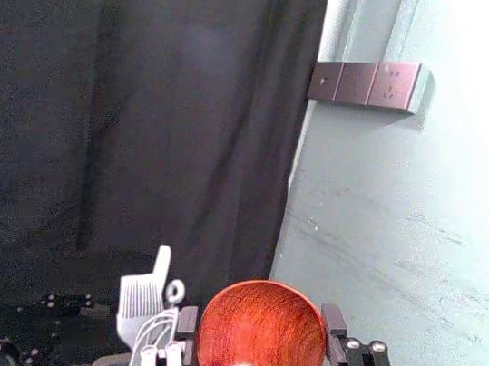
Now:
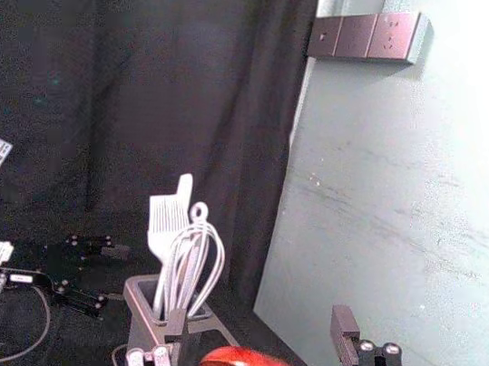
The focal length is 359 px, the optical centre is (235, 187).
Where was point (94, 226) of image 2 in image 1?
[84, 267]
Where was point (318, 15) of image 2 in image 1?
[319, 60]
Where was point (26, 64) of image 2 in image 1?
[23, 105]
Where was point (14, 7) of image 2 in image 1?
[13, 50]
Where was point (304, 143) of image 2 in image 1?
[303, 186]
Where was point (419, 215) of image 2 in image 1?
[420, 270]
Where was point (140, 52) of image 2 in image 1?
[138, 94]
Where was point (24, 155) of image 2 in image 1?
[18, 194]
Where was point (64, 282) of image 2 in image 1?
[34, 351]
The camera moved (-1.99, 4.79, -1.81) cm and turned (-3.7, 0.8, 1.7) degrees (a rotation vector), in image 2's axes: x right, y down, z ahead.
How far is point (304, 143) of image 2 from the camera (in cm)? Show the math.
Match in image 1: (303, 186)
Lens distortion: small
With the camera's turn undone = (303, 186) rotated by (3.7, -0.8, -1.7) degrees = (298, 161)
Shift in y = 161 - 143 = 18 px
Pixels from centre = 161 - 187 = -26 px
Depth = (focal length * move down - pixels from centre * move ahead) / shift = (359 * 4.79 - (-26) * (-1.81)) / 18 = (1719.61 - 47.06) / 18 = 1672.55 / 18 = 92.9 cm
